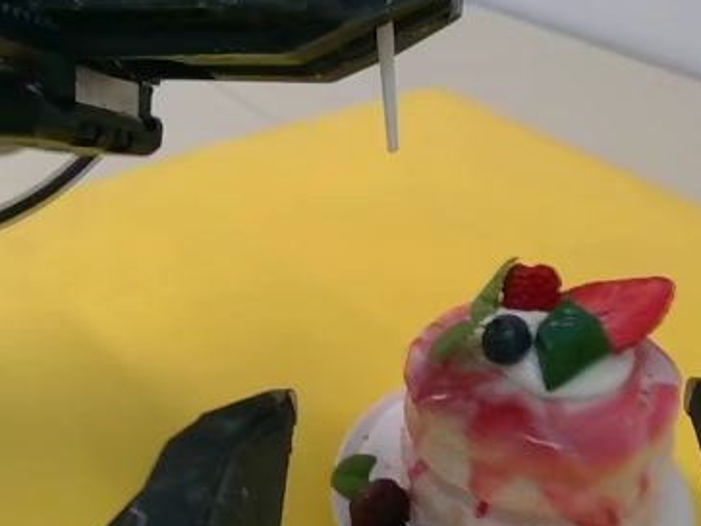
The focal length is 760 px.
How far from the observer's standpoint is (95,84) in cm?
15.1

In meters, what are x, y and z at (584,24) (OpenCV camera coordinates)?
(0.246, -0.249, 0.786)

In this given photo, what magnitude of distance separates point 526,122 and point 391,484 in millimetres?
417

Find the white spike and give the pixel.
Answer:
(385, 72)

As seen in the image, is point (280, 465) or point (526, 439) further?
point (526, 439)

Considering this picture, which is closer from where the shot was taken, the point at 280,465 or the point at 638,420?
the point at 280,465

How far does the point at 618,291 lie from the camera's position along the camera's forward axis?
218 mm

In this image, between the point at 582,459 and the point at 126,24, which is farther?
the point at 582,459

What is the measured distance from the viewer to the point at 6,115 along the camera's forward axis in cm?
14.5

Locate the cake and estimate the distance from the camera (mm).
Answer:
[547,422], 197 mm

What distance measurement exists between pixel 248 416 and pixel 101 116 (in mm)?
90

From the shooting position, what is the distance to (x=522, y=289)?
8.70 inches

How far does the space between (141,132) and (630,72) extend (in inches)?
24.95

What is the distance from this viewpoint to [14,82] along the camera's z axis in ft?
0.470

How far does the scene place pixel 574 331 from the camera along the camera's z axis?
20.3 centimetres

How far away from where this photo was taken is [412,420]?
229mm

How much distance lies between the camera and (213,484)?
72mm

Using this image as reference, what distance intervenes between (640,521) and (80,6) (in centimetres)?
19.3

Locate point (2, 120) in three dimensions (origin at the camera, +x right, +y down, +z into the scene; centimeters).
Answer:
(-6.2, -2.5, 14.6)
